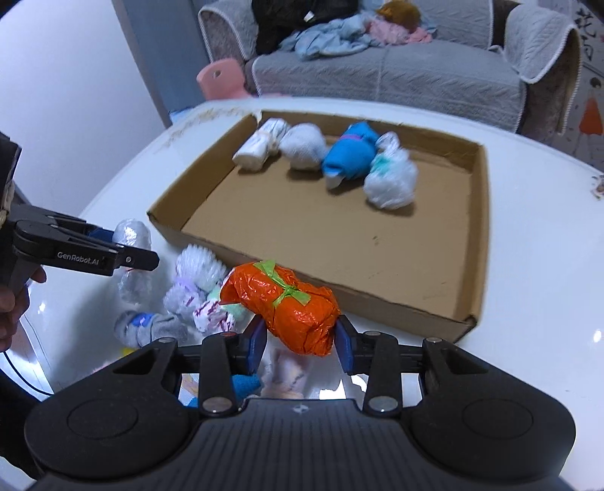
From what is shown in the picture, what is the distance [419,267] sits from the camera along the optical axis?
0.711ft

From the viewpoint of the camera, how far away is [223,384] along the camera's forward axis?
65mm

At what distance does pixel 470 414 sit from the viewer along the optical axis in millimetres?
48

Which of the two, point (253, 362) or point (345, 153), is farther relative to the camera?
point (345, 153)

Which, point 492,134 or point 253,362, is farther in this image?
point 492,134

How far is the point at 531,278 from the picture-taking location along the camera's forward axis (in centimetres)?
19.1

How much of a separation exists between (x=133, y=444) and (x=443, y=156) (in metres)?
0.337

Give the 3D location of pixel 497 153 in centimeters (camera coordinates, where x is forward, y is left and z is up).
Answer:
(29.3, -25.7, 14.7)

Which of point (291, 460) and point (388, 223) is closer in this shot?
point (291, 460)

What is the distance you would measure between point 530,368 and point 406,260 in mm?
140

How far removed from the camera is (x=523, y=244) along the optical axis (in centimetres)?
21.2

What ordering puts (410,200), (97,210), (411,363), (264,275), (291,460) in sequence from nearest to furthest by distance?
(291,460)
(411,363)
(264,275)
(410,200)
(97,210)

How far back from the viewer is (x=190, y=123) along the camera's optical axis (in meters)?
0.451

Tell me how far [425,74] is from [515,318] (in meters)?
0.788

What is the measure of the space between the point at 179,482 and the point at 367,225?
9.53 inches

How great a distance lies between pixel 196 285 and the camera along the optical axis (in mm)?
198

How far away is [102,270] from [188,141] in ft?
1.094

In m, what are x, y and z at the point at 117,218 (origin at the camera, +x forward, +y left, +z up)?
(0.327, 0.274, 0.062)

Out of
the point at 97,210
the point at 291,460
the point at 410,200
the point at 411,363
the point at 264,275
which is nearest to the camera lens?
the point at 291,460

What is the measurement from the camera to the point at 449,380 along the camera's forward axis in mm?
62

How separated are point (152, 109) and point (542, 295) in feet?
4.008

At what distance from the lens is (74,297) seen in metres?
0.254

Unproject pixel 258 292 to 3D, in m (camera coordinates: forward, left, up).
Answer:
(0.124, 0.023, -0.014)
